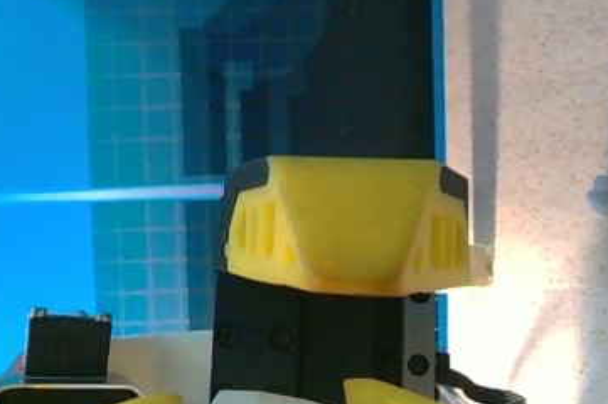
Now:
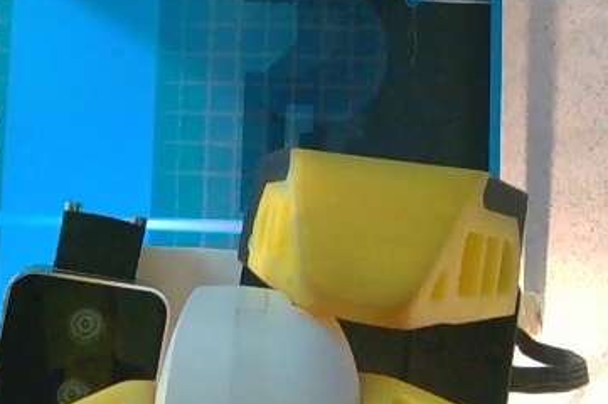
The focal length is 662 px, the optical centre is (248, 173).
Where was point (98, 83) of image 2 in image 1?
[23, 49]
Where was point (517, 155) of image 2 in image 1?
[463, 105]
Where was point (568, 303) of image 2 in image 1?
[517, 254]
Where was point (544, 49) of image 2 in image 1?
out of view
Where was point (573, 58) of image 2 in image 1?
[517, 5]
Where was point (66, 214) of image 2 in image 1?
moved
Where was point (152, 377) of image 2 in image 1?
out of view
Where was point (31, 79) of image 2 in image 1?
out of view
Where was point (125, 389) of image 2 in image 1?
on the gripper
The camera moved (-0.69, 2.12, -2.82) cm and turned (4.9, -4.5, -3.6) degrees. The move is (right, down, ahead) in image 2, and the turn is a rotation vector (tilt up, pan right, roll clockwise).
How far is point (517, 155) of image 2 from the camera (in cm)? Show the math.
In image 1: (463, 105)
Lens distortion: small
Corrected for the turn = (463, 105) rotated by (-4.9, 4.5, 3.6) degrees = (523, 176)
Parallax in y = 176 - 155 = 21 px
Pixels from centre = 176 - 173 = 3 px
Depth = (focal length · move down - pixels from centre · move ahead) / parallax = (662 · 2.12 - 3 · (-2.82)) / 21 = (1403.44 - (-8.46)) / 21 = 1411.9 / 21 = 67.2 cm
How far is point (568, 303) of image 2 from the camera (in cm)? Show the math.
In image 1: (517, 254)
Lens distortion: small
Corrected for the turn = (517, 254) rotated by (-4.9, 4.5, 3.6) degrees = (577, 336)
Parallax in y = 336 - 303 = 33 px
Pixels from centre = 336 - 173 = 163 px
Depth = (focal length · move down - pixels from centre · move ahead) / parallax = (662 · 2.12 - 163 · (-2.82)) / 33 = (1403.44 - (-459.66)) / 33 = 1863.1 / 33 = 56.5 cm
